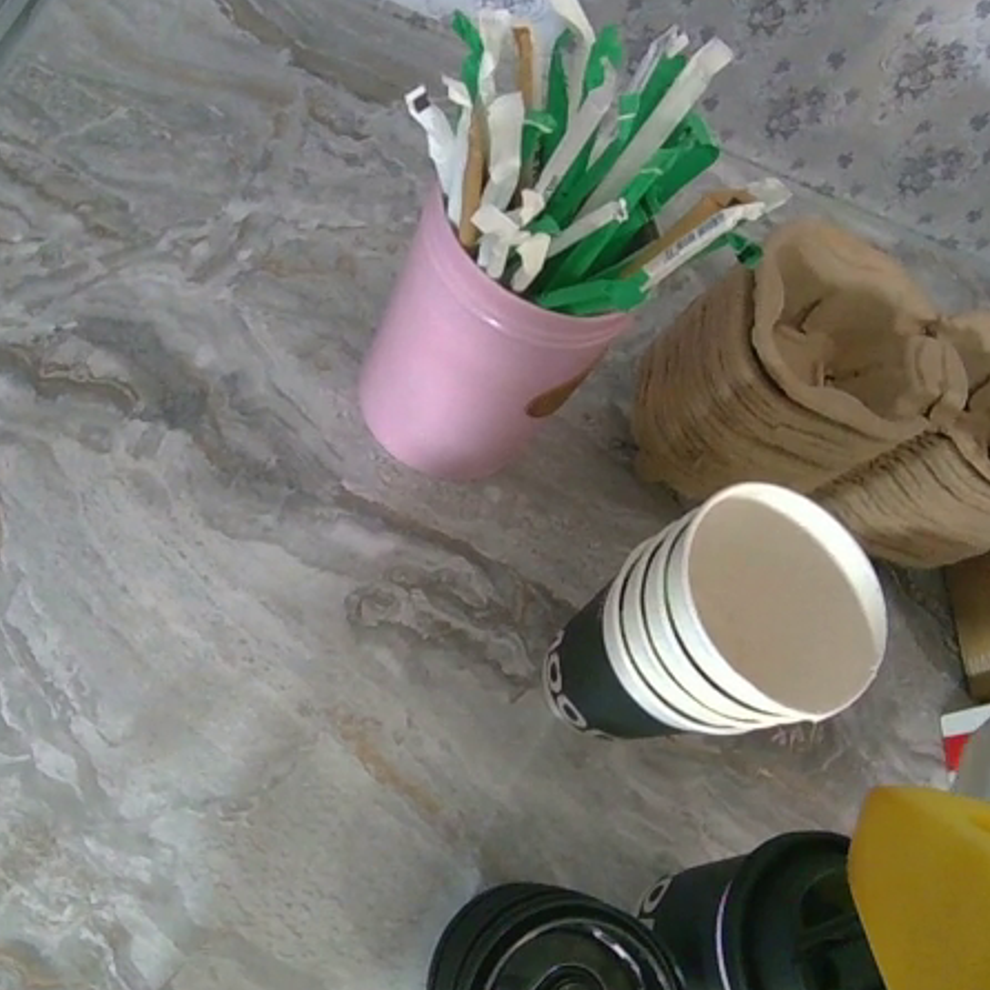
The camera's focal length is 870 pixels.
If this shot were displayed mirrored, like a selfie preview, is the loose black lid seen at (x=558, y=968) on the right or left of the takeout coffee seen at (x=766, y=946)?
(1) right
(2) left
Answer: 1
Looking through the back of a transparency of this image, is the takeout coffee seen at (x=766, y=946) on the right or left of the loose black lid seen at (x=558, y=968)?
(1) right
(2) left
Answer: 2
